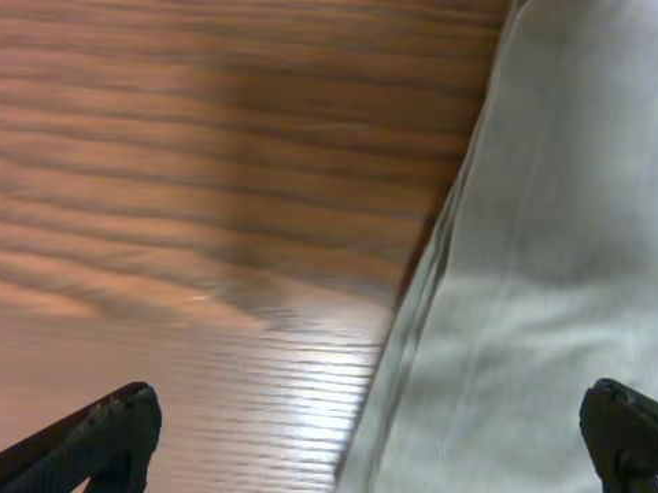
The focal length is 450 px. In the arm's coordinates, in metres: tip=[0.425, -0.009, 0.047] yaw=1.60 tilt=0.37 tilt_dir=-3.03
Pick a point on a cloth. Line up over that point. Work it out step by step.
Cloth: pixel (613, 266)
Going straight down, the gripper lands at: (374, 332)
Gap right in the image ≈ 0.078 m
Gap up in the image ≈ 0.025 m
Image right, in the arm's axes = (cos(yaw), sin(yaw)) = (cos(1.60), sin(1.60)) = (-0.029, 1.000)
Image up, in the arm's axes = (-sin(yaw), cos(yaw)) = (-1.000, -0.029)
Move = gap right · image right + gap up · image up = 0.078 · (-0.029, 1.000) + 0.025 · (-1.000, -0.029) = (-0.027, 0.077) m
Target = tip + move = (0.425, -0.009) + (-0.027, 0.077) = (0.398, 0.068) m
Length of the move = √((-0.027)² + 0.077²) = 0.082 m
Already lined up (within 0.02 m)? 0.082 ≥ 0.02, so no
